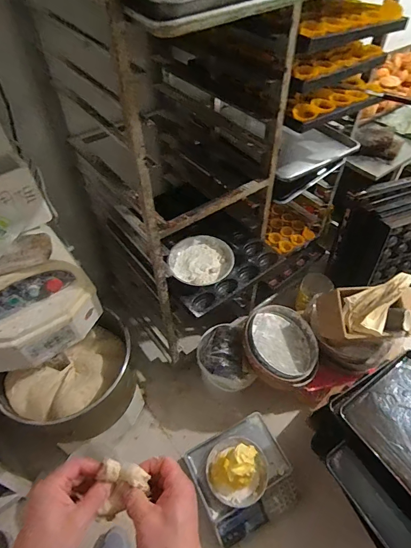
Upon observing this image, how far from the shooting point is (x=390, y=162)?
1526mm

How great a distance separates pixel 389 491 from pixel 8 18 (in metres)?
1.750

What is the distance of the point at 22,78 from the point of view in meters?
1.074

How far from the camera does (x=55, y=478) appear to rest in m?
0.418

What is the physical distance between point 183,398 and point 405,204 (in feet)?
4.565

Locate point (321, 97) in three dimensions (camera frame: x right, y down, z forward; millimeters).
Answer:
(370, -563, 1073)

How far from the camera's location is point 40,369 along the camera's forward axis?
3.851ft

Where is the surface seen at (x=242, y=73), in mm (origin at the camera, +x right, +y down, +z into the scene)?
(142, -755, 1280)

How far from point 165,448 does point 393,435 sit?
886 mm

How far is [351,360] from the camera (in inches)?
54.16

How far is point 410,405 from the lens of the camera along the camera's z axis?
3.667 ft

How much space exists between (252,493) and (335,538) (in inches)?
14.46

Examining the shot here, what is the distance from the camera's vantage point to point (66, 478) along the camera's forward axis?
0.424 metres

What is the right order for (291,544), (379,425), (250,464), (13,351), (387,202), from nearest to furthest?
(13,351) → (379,425) → (250,464) → (291,544) → (387,202)

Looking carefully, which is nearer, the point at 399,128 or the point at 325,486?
the point at 325,486

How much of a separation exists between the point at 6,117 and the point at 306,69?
89.5cm

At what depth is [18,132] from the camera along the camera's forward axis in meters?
1.123

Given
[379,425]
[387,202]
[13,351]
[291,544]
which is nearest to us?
[13,351]

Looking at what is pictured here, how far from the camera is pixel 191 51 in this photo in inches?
49.98

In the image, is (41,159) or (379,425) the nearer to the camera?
(379,425)

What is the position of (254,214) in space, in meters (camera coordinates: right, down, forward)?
(0.181, -0.220, 1.251)

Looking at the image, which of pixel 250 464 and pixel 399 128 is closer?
pixel 250 464

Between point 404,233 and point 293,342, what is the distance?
0.734 meters
